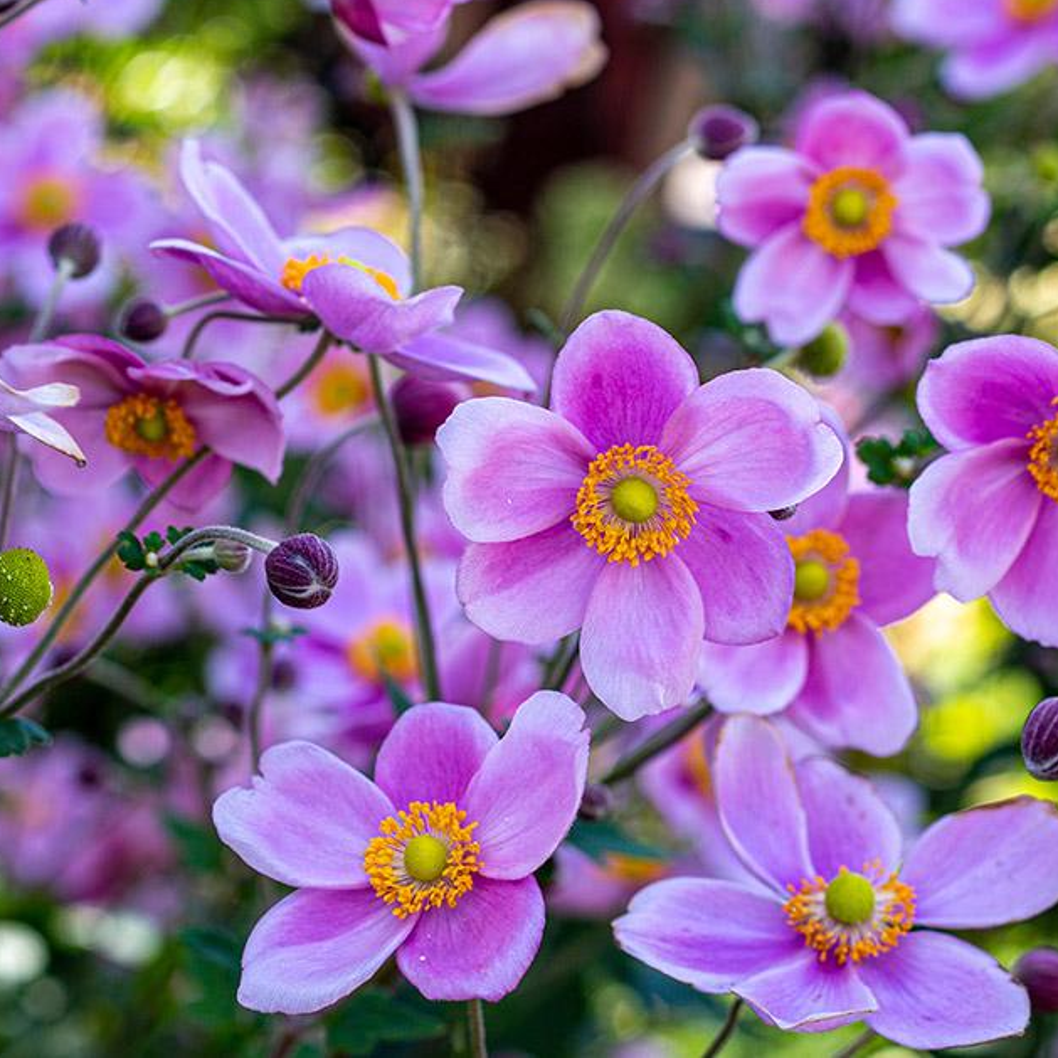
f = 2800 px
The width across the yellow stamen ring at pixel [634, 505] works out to 1.8 cm.
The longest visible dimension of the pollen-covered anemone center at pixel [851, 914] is 1.9 cm.
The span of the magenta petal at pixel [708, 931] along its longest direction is 2.8 cm.
